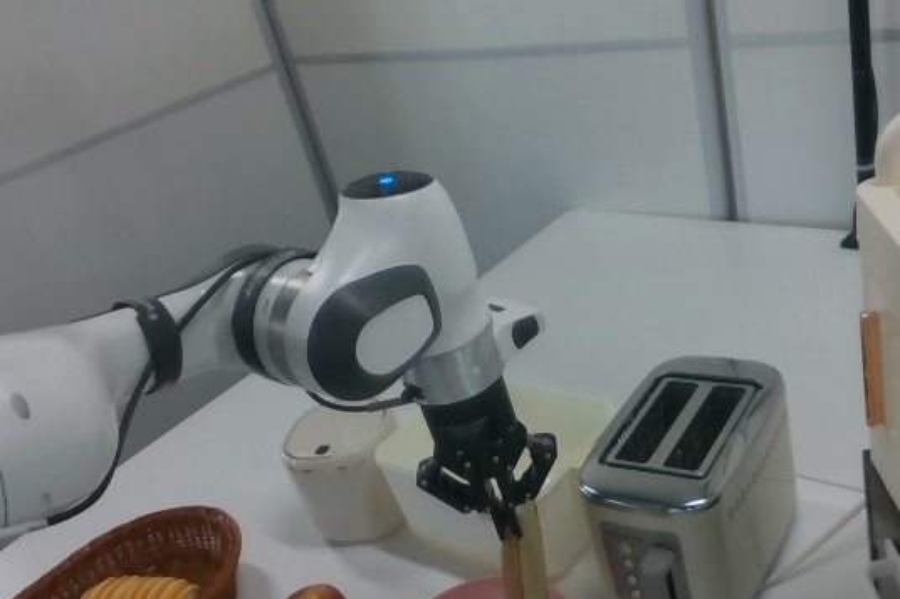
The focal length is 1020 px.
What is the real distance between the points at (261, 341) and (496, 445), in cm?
23.6
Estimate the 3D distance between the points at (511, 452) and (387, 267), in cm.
23.0
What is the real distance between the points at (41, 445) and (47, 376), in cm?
3.9
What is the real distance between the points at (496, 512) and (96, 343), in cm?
39.4
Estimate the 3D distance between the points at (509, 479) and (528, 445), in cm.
3.4
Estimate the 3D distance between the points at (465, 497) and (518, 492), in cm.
4.8
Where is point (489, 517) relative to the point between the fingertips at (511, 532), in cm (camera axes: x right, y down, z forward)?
-1.9, -1.6, -2.0
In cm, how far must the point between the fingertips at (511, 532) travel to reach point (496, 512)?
3.8
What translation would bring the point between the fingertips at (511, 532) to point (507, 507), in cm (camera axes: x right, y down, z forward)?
-0.2, -2.7, -3.3
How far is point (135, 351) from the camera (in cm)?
69.9
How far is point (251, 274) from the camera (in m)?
0.751
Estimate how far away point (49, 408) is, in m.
0.547
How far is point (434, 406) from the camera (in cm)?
83.9
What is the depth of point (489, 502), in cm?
91.6
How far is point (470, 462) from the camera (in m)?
0.880
